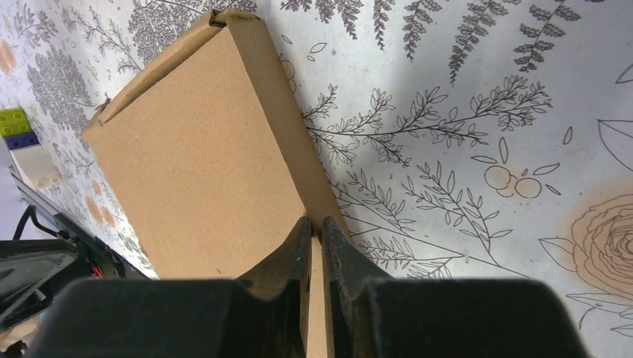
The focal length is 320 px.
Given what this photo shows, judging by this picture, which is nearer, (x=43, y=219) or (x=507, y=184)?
(x=507, y=184)

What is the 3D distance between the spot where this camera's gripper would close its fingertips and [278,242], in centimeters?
2.7

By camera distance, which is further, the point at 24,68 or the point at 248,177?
the point at 24,68

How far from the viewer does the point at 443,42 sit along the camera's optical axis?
4.49 inches

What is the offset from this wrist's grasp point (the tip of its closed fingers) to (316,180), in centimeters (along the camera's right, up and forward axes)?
(-0.1, 2.0, 1.0)

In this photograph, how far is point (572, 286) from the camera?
0.120 m

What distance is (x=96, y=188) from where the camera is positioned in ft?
1.236

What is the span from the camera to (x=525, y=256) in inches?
4.96

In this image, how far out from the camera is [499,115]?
0.370 ft

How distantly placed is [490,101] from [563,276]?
7.2 centimetres

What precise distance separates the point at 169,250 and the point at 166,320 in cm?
21.8

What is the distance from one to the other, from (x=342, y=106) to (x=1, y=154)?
28.90 inches

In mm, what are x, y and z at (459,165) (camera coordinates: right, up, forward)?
(55, 7, 127)

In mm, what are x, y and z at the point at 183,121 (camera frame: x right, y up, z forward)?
(-71, 32, 167)

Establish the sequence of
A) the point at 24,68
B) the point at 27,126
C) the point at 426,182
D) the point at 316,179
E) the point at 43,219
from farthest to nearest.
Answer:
the point at 43,219 > the point at 27,126 > the point at 24,68 > the point at 316,179 > the point at 426,182

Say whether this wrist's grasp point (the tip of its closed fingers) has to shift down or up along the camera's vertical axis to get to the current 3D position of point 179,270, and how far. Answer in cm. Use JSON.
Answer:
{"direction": "down", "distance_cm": 4.4}

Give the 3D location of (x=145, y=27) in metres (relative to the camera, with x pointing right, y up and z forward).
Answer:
(-0.114, 0.101, 0.209)

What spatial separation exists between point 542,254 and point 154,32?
0.242m

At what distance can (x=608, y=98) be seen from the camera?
95 millimetres

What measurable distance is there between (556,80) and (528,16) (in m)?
0.022

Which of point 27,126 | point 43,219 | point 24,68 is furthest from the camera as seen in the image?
point 43,219

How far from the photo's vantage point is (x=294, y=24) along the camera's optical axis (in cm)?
14.5

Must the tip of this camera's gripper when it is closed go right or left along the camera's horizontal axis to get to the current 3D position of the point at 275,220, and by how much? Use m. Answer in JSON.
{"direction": "left", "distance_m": 0.021}

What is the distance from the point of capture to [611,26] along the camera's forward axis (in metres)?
0.089

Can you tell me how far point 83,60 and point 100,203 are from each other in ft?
0.614

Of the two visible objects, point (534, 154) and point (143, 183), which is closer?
point (534, 154)

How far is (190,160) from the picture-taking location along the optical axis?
0.176 metres
